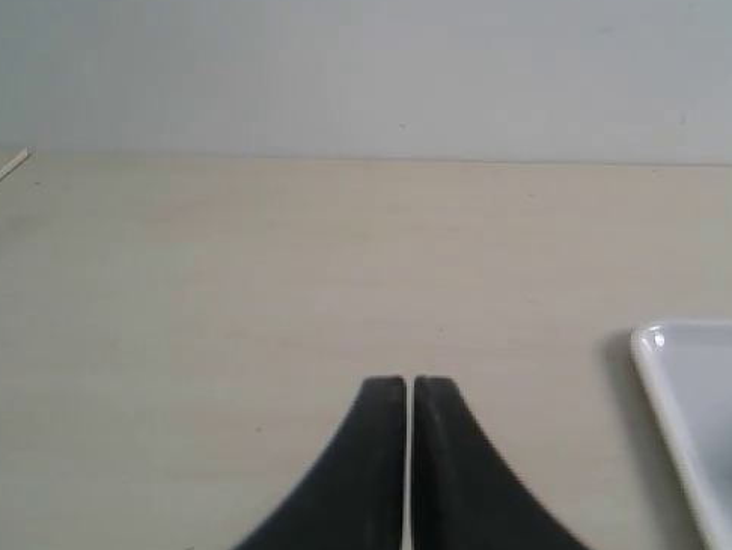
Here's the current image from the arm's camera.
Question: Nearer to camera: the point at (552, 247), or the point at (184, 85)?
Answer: The point at (552, 247).

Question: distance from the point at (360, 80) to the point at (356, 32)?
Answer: Approx. 42 mm.

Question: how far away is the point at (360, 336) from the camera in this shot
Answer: Approx. 457 mm.

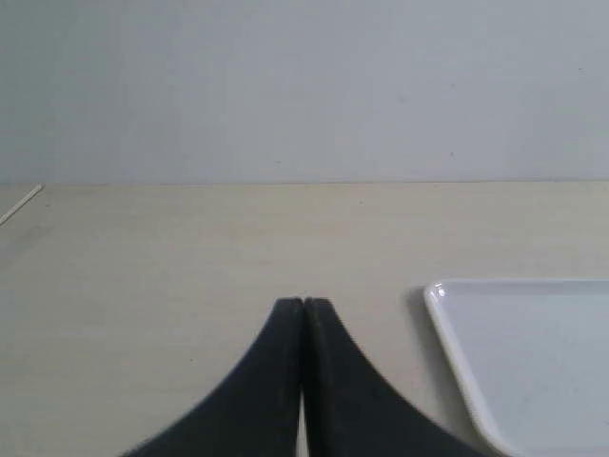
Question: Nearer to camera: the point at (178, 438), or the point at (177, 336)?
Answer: The point at (178, 438).

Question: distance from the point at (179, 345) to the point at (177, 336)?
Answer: Approx. 11 mm.

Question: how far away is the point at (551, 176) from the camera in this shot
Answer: Approx. 693 mm.

